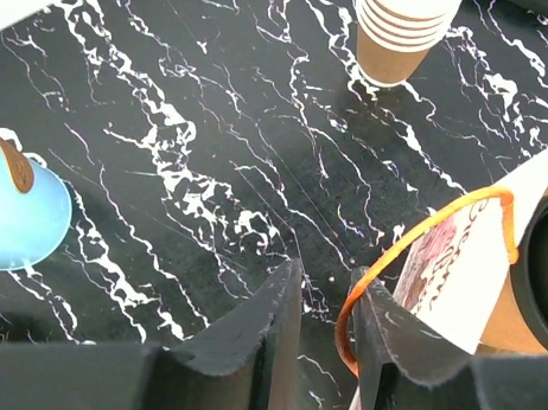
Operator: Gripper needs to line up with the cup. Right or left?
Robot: left
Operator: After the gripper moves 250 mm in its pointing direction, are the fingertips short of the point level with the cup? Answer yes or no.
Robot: no
